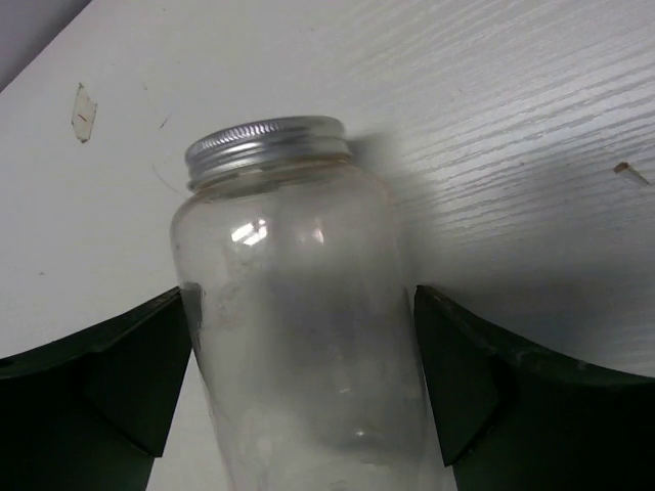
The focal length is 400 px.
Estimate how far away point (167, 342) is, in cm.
12.1
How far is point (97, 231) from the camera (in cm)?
24.3
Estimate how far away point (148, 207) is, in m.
0.217
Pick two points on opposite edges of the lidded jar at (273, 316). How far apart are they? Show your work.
Physical size ≈ 7.3 cm
Edges: (189, 331), (407, 294)
Apparent size = √((407 - 189)² + (331 - 294)²) = 221 px
